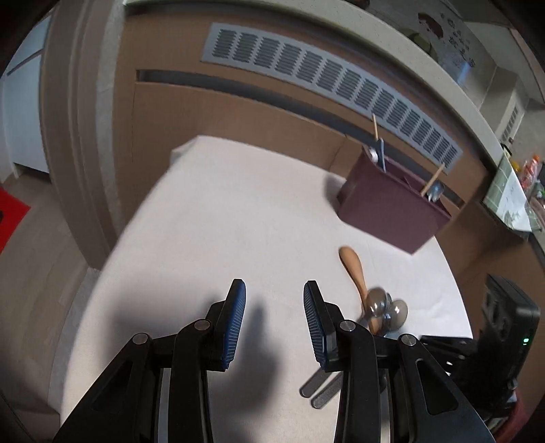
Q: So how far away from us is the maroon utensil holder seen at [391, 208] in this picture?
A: About 274 mm
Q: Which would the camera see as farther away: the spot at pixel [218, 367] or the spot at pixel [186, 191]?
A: The spot at pixel [186, 191]
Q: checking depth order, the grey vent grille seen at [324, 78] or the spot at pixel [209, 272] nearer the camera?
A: The spot at pixel [209, 272]
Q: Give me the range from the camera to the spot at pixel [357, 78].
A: About 274 mm
